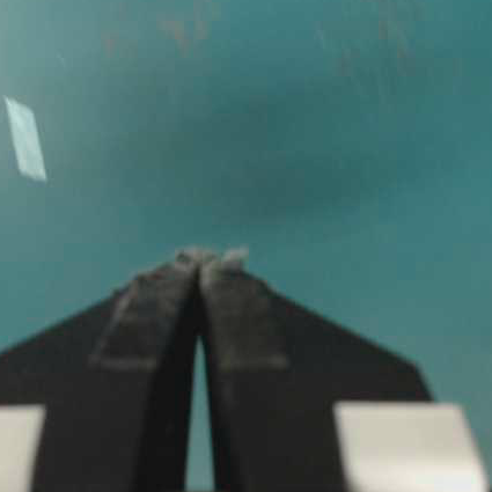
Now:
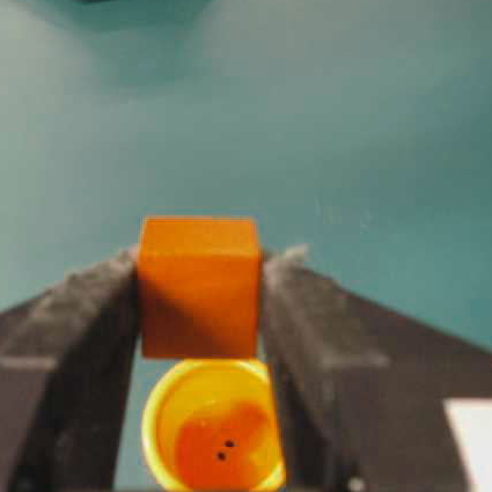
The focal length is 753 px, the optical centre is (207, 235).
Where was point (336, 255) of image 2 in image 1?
out of view
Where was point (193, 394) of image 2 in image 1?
out of view
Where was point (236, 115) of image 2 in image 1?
out of view
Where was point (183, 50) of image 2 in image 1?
out of view
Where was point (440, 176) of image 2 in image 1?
out of view
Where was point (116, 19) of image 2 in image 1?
out of view
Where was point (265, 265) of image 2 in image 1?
moved
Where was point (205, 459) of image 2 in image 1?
out of view
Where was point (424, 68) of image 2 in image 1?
out of view
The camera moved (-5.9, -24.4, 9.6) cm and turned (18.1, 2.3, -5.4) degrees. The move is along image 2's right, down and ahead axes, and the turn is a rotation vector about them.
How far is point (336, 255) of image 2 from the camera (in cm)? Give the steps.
Match in image 1: out of view, so can't triangulate
Estimated depth ≈ 36.1 cm
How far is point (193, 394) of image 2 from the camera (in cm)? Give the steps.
Match in image 1: out of view, so can't triangulate
Estimated depth ≈ 30.8 cm
